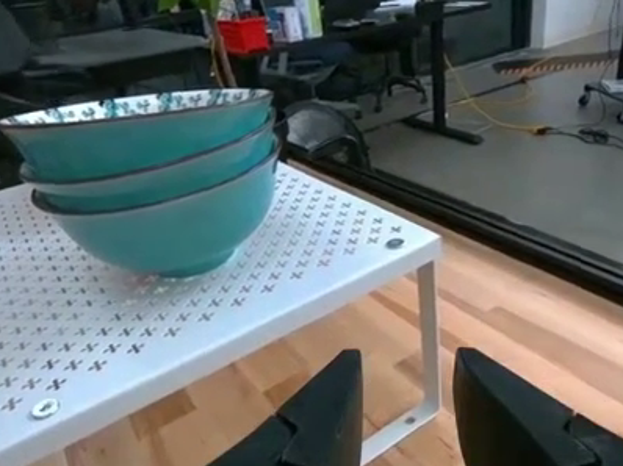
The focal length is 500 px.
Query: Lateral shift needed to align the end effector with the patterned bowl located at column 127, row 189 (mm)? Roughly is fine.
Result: left: 107
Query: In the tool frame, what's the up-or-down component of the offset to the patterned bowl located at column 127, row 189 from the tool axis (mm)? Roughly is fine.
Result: up: 20
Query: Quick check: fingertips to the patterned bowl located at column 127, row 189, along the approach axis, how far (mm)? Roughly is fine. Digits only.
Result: 106
